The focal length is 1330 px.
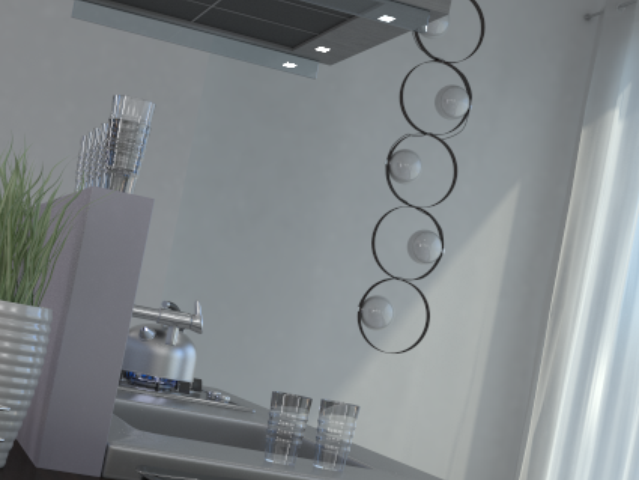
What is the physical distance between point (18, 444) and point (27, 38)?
11.1ft

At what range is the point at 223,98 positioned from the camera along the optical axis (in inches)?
257

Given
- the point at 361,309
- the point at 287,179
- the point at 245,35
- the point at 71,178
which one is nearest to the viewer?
the point at 245,35

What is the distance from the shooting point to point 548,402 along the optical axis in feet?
21.8

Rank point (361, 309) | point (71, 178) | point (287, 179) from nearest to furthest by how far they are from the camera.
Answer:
1. point (71, 178)
2. point (361, 309)
3. point (287, 179)

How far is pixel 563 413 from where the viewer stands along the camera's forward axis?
6411 millimetres

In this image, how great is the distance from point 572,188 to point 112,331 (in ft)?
16.9

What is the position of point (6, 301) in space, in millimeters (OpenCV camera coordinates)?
(-452, 89, 1916)

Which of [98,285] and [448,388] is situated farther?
[448,388]

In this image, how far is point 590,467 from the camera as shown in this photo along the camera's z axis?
6.07 m

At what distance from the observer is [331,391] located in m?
6.69

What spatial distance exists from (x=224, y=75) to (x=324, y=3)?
3.15 m

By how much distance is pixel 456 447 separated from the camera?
6.89 m

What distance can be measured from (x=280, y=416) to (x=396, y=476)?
0.32m

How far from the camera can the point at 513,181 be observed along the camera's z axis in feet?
23.0

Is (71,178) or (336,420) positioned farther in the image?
(71,178)

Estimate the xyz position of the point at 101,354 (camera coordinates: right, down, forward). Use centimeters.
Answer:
(-34, 18, 208)

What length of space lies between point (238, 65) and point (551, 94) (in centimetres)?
170

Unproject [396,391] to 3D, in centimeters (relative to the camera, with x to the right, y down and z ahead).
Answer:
(39, 78, 679)

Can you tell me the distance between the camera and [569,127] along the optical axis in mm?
7112

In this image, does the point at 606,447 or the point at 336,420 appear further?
the point at 606,447

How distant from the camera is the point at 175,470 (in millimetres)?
2116

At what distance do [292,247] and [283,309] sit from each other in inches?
12.2
